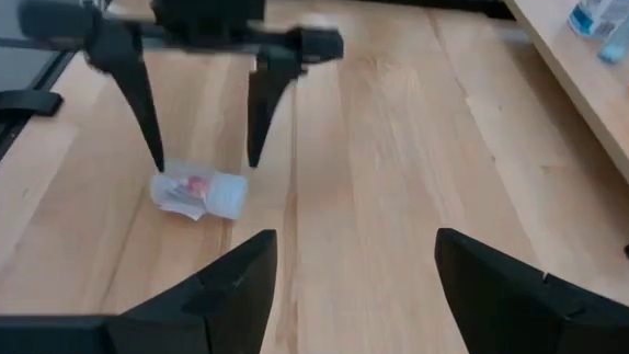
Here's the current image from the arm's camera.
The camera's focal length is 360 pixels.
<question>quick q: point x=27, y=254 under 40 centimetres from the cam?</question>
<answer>yes</answer>
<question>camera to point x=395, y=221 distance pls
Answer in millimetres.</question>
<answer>roughly 278 millimetres</answer>
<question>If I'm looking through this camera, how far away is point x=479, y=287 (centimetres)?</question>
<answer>roughly 8.0 centimetres</answer>
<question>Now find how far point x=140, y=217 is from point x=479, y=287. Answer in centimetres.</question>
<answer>roughly 24.2 centimetres</answer>
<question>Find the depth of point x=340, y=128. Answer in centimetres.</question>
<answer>roughly 33.9 centimetres</answer>
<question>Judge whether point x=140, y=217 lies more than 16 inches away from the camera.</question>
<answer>no</answer>
